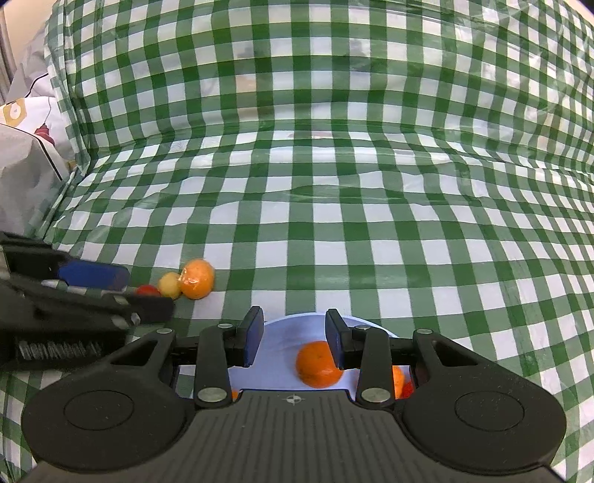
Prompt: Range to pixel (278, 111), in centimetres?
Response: Depth: 42.6 centimetres.

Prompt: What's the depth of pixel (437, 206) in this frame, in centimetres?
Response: 32.6 centimetres.

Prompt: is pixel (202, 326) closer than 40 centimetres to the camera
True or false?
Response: True.

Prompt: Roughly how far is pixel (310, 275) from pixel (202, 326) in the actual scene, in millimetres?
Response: About 118 millimetres apart.

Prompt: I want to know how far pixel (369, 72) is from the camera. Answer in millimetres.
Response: Somewhere near 370 millimetres.

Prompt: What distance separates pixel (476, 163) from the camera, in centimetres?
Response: Looks like 36.0 centimetres.

